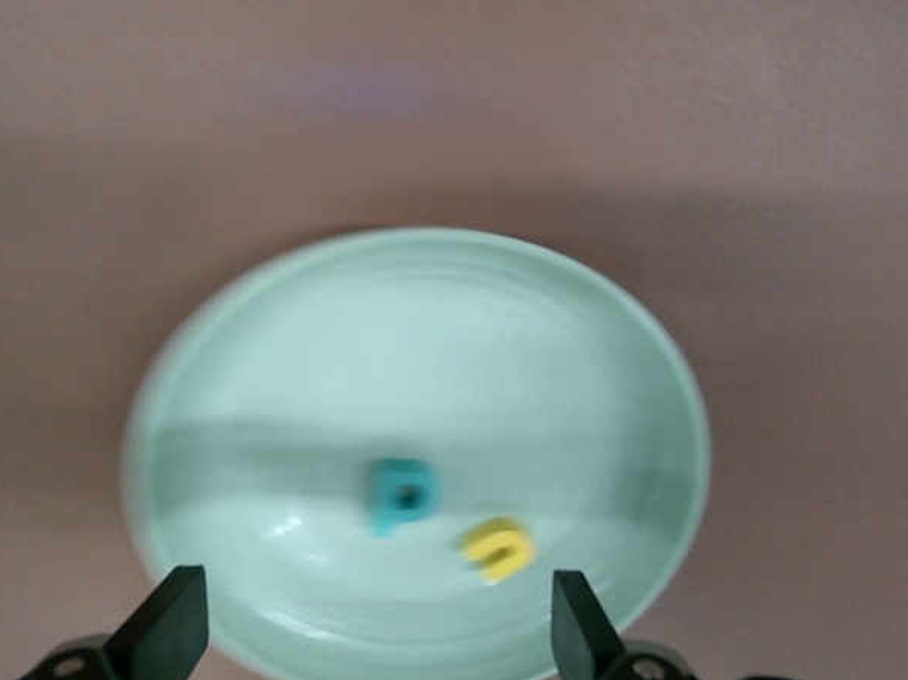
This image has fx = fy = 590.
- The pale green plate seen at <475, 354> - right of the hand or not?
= yes
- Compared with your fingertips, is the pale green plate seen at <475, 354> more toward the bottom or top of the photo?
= top
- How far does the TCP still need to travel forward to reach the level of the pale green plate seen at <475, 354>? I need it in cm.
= 4.9
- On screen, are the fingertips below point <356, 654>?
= no
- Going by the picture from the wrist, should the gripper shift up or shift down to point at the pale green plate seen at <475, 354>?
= up
